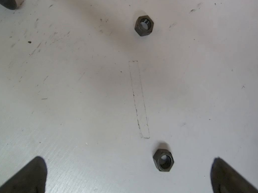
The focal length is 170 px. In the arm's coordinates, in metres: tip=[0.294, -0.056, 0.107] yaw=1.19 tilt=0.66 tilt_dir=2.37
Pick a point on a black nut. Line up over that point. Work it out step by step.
Black nut: at (163, 160)
Going straight down, the gripper lands at: (102, 133)
Error right in the picture ≈ 0.072 m
Error up in the picture ≈ -0.032 m
Picture right, in the arm's axes = (cos(yaw), sin(yaw)) = (cos(1.19), sin(1.19)) = (0.372, 0.928)
Picture up, in the arm's axes = (-sin(yaw), cos(yaw)) = (-0.928, 0.372)
Move = error right × picture right + error up × picture up = 0.072 × (0.372, 0.928) + (-0.032) × (-0.928, 0.372) = (0.056, 0.055) m
Target = tip + move = (0.294, -0.056) + (0.056, 0.055) = (0.350, -0.001) m
Length of the move = √(0.056² + 0.055²) = 0.078 m
Already lined up (within 0.02 m)? 0.078 ≥ 0.02, so no
